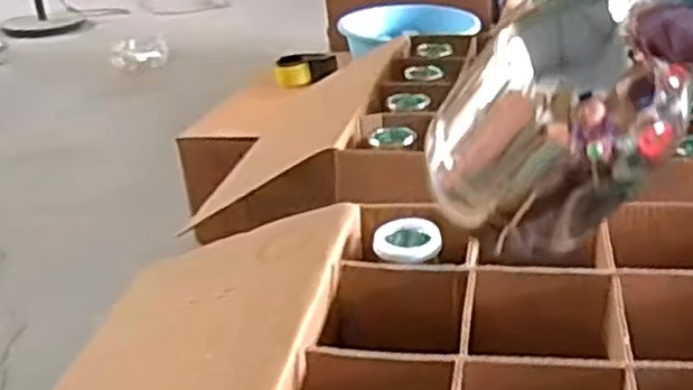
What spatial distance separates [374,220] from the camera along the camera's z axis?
0.748 m

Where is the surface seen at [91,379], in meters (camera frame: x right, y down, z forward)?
(-0.197, 0.147, 0.700)

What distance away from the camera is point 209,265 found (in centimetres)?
73.5

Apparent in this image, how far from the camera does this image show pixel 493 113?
1.364ft

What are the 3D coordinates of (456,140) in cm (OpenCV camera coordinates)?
(5.9, -2.9, 42.4)

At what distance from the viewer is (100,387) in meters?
0.703

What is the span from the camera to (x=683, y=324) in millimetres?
586

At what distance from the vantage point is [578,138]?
39.0 cm

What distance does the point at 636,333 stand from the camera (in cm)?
58.7

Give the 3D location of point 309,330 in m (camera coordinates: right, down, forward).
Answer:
(-0.022, 0.095, 0.594)

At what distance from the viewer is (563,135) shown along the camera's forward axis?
0.385m

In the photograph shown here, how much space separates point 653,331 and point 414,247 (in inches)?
8.18

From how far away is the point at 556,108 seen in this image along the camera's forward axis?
38.4cm
